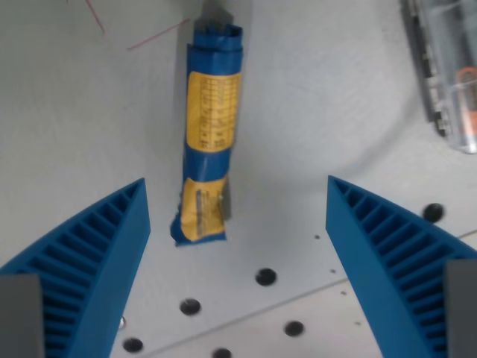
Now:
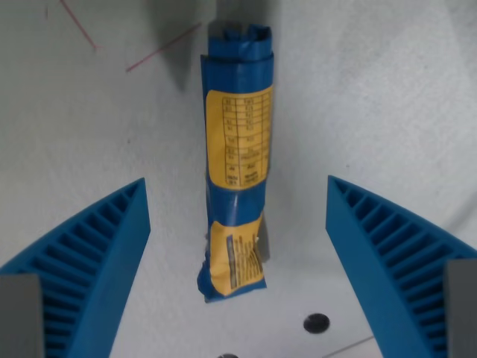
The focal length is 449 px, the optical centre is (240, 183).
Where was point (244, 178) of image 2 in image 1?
[213, 143]
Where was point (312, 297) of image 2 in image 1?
[264, 253]
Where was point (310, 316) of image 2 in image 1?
[261, 271]
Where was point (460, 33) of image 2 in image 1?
[390, 46]
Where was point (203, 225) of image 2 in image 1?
[179, 184]
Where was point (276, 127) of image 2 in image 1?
[243, 108]
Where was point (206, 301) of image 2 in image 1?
[176, 245]
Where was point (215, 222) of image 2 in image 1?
[188, 178]
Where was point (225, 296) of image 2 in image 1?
[192, 242]
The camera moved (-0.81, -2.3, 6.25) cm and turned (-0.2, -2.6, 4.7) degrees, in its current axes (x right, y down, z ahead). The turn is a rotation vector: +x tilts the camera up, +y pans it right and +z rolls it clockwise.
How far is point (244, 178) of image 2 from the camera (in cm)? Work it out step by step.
In image 1: (213, 143)
Lens distortion: small
Without the rotation = (213, 143) rotated by (0.2, 2.6, -4.7) degrees = (230, 143)
Disparity in y = 143 - 178 = -35 px
Pixels from centre = 143 - 183 = -40 px
Depth = (focal length · move down - pixels from centre · move ahead) / disparity = (449 · (-2.3) - (-40) · 6.25) / (-35) = (-1032.7 - (-250)) / (-35) = -782.7 / (-35) = 22.4 cm
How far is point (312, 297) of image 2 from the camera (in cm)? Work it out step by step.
In image 1: (264, 253)
Lens distortion: small
Without the rotation = (264, 253) rotated by (0.2, 2.6, -4.7) degrees = (290, 249)
Disparity in y = 249 - 297 = -48 px
Pixels from centre = 249 - 183 = 66 px
Depth = (focal length · move down - pixels from centre · move ahead) / disparity = (449 · (-2.3) - 66 · 6.25) / (-48) = (-1032.7 - 412.5) / (-48) = -1445.2 / (-48) = 30.1 cm
